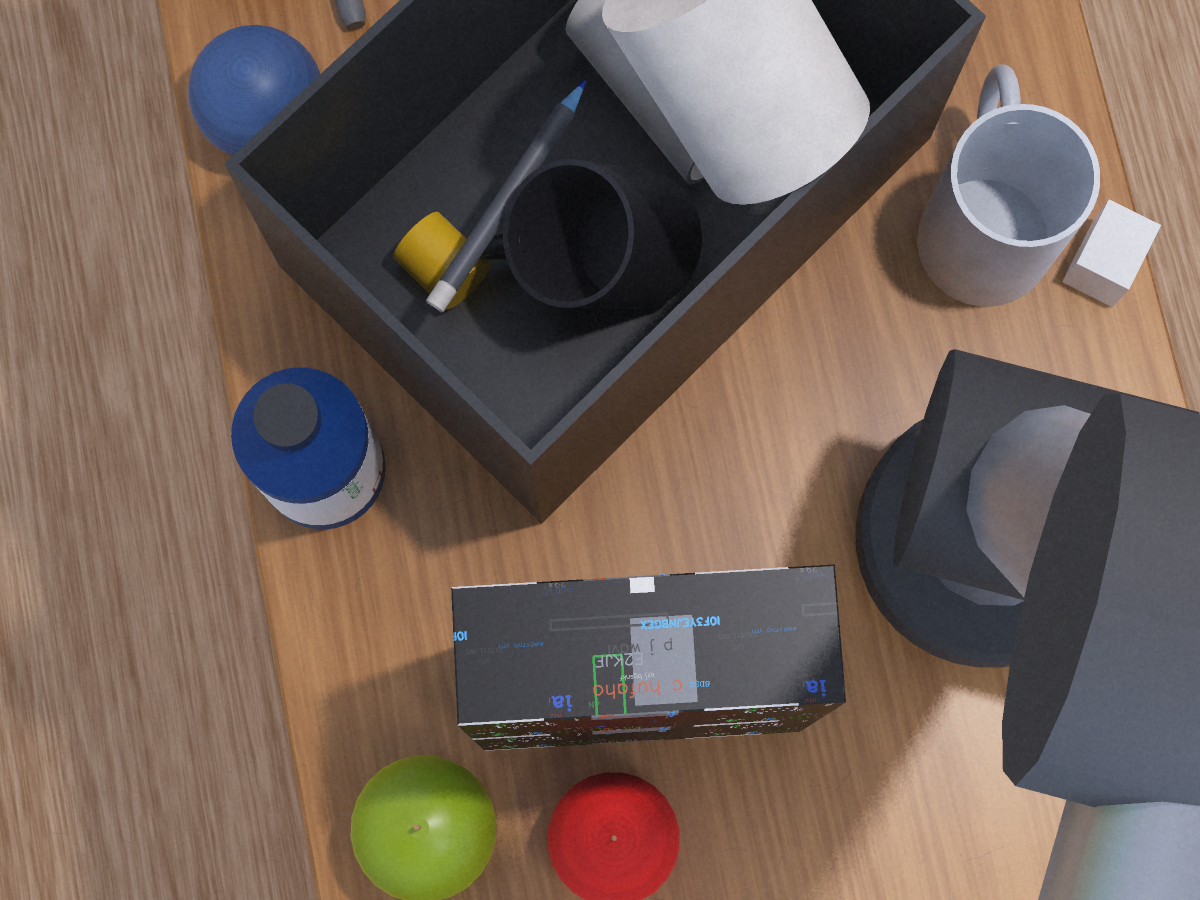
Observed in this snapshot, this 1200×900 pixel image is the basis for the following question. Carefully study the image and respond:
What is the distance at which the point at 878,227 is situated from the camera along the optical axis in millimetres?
1142

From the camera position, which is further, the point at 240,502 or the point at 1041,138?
the point at 240,502

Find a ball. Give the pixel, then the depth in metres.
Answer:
[246, 82], 1.083 metres

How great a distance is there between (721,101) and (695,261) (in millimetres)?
167

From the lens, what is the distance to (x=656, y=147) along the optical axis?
114.7 cm

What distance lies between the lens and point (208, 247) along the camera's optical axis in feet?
3.739

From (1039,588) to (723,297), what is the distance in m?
0.461

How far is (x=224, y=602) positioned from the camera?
172.8cm

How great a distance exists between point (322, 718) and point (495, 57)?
1.196 feet

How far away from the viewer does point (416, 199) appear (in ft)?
3.746

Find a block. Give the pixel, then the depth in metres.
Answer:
[1111,253], 1.101 metres

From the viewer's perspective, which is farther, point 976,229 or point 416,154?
point 416,154

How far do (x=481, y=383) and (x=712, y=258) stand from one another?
0.464 ft

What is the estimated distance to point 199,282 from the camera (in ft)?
5.838

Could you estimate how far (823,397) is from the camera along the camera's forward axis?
1.124m

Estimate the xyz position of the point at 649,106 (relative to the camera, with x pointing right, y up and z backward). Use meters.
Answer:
(0.025, 0.177, -1.084)

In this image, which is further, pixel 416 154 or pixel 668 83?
pixel 416 154

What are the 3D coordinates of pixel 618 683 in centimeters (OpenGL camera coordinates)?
(0.8, -9.8, -88.5)

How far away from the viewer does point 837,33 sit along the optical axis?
112.6 cm
